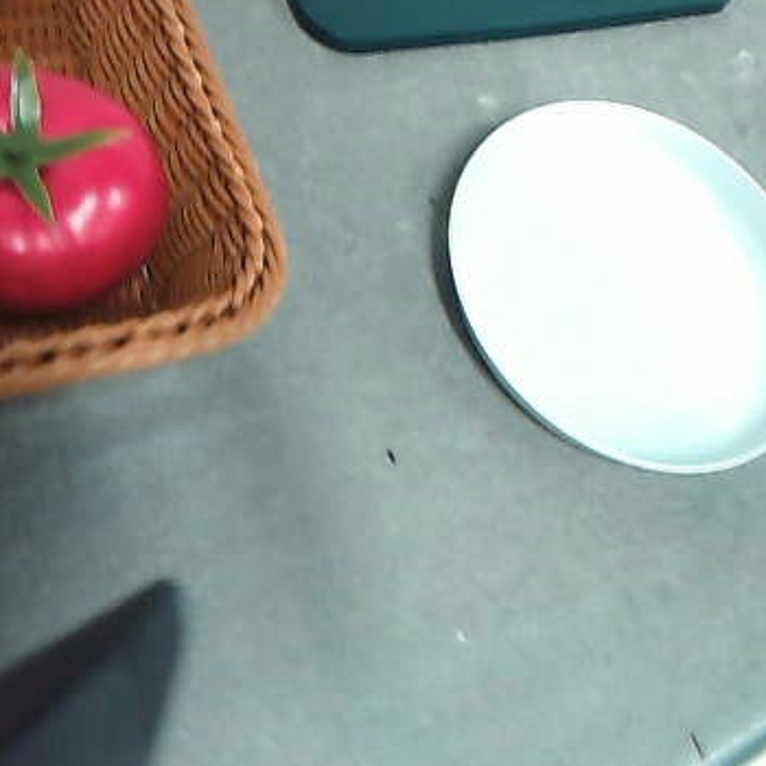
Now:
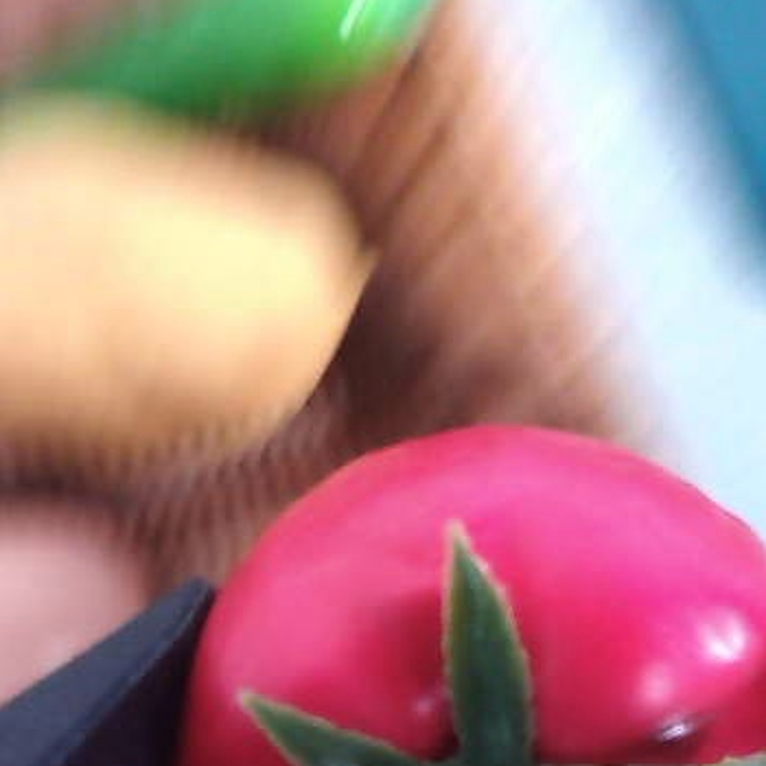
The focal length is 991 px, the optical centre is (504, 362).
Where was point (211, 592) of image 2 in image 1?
on the gripper
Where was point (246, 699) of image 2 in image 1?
moved
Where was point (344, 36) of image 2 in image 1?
out of view
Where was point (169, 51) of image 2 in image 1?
out of view
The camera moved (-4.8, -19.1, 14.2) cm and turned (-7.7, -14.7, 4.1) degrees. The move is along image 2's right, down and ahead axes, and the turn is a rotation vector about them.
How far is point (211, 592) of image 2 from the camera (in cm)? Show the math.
Match in image 1: it moves with the camera, so can't triangulate
Depth by eye ≈ 11.8 cm
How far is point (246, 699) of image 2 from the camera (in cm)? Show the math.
Match in image 1: it moved, so can't triangulate
Depth by eye ≈ 10.0 cm
